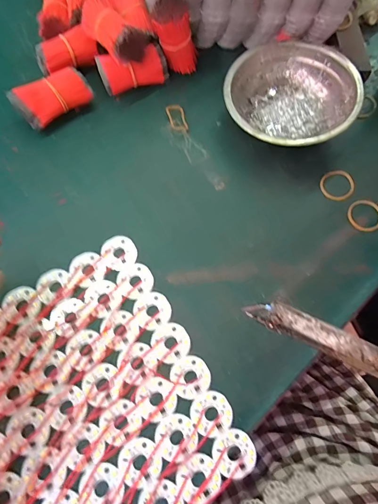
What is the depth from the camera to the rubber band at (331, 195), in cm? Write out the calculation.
Opposite edges: (319, 185), (355, 185)
Real size across the view ≈ 3.5 cm
Size in pixels = 355 - 319 = 36 px
Focal length ≈ 340 px
Distance from the camera = focal length × real size / size in pixels = 340 × 3.5 / 36 = 33.1 cm
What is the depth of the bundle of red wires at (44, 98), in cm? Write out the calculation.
Opposite edges: (20, 113), (84, 77)
Real size across the view ≈ 7.6 cm
Size in pixels = √((84 - 20)² + (113 - 77)²) = 73 px
Distance from the camera = focal length × real size / size in pixels = 340 × 7.6 / 73 = 35.4 cm
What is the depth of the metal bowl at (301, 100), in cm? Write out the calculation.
Opposite edges: (222, 94), (363, 94)
Real size across the view ≈ 14.2 cm
Size in pixels = 363 - 222 = 141 px
Distance from the camera = focal length × real size / size in pixels = 340 × 14.2 / 141 = 34.2 cm
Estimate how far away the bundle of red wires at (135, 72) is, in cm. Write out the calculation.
Opposite edges: (100, 77), (165, 60)
Real size across the view ≈ 7.2 cm
Size in pixels = √((165 - 100)² + (77 - 60)²) = 67 px
Distance from the camera = focal length × real size / size in pixels = 340 × 7.2 / 67 = 36.5 cm
